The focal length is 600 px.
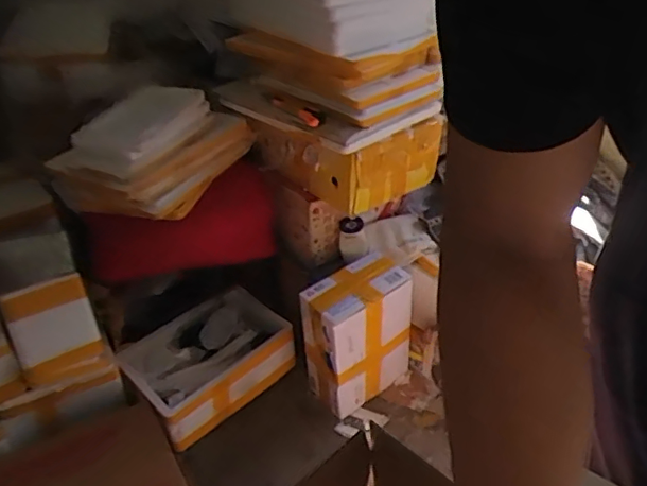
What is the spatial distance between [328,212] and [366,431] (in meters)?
0.65

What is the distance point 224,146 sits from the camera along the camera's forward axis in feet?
3.99

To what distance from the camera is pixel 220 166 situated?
47.35 inches

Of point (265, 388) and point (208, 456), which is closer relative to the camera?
point (208, 456)

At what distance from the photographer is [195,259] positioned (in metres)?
1.19

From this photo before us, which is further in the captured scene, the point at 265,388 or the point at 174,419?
the point at 265,388

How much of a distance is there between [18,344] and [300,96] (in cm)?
70.2

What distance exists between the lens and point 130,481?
40.18 inches

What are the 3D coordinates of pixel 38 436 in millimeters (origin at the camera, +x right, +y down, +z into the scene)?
(-533, 362, 1115)

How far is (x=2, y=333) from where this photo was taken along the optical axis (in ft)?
3.39

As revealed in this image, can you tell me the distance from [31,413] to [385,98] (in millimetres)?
866

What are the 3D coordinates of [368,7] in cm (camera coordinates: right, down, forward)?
(7.3, -38.2, 96.9)

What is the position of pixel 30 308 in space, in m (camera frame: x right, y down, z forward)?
(-0.528, 0.117, 1.073)

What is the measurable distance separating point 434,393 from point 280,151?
61.6cm

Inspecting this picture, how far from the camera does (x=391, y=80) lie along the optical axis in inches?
42.80

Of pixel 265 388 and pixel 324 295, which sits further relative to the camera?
pixel 265 388

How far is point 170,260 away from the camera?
1.16 metres

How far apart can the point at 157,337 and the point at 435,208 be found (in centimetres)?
67.0

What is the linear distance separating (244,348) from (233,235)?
0.26 metres

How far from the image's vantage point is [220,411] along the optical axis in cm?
123.1

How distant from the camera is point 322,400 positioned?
130.7 cm
